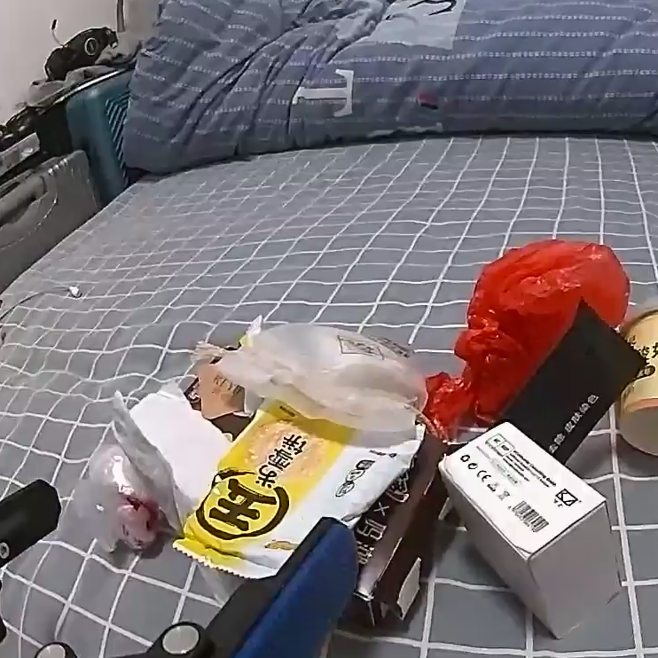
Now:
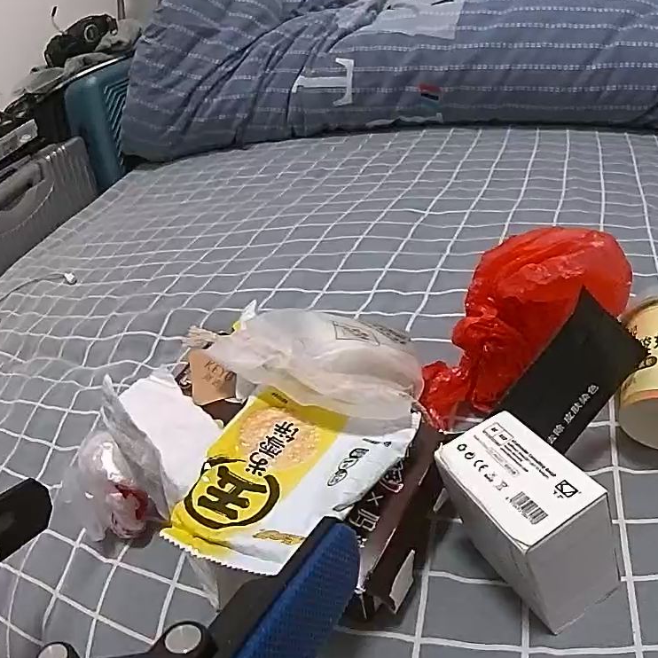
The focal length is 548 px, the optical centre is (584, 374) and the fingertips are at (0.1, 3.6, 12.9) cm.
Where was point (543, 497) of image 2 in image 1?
[544, 505]
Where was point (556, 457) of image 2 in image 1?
[557, 466]
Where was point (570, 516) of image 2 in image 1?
[571, 524]
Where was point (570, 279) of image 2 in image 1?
[569, 292]
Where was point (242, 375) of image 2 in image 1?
[250, 389]
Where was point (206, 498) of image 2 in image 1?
[217, 510]
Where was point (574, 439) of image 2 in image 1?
[575, 448]
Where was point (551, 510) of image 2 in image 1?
[552, 518]
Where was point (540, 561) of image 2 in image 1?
[542, 568]
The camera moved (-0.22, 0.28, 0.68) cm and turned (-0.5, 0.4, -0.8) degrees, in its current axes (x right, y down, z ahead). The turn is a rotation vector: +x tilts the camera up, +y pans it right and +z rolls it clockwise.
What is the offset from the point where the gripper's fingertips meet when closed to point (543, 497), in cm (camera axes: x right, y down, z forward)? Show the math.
Match in image 1: (544, 505)
Lens distortion: small
Without the rotation = (544, 505) rotated by (0.5, -0.4, 0.8) degrees = (538, 499)
Disparity in x = 538 − 543 = -5 px, too small to triangulate
Estimated depth ≈ 20.0 cm
Right of the camera = (x − centre x) × depth ÷ focal length = (543 − 584) × 20.0 ÷ 548 = -1.5 cm
Down from the camera = (y − centre y) × depth ÷ focal length = (497 − 374) × 20.0 ÷ 548 = 4.5 cm
Offset = (right, down, depth) − fingertips = (-1.5, 4.5, 20.0) − (0.1, 3.6, 12.9) = (-1.6, 0.9, 7.1) cm
If I closed now, would that point be between the fingertips? no
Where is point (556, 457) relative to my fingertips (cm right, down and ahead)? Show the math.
Match in image 1: (557, 466)
Lens distortion: small
Without the rotation = (557, 466) rotated by (0.5, -0.4, 0.8) degrees = (552, 461)
Disparity in x = 552 − 556 = -4 px, too small to triangulate
Estimated depth ≈ 21.7 cm
Right of the camera = (x − centre x) × depth ÷ focal length = (556 − 584) × 21.7 ÷ 548 = -1.1 cm
Down from the camera = (y − centre y) × depth ÷ focal length = (457 − 374) × 21.7 ÷ 548 = 3.3 cm
Offset = (right, down, depth) − fingertips = (-1.1, 3.3, 21.7) − (0.1, 3.6, 12.9) = (-1.2, -0.3, 8.8) cm
If I closed now, would that point be between the fingertips? no
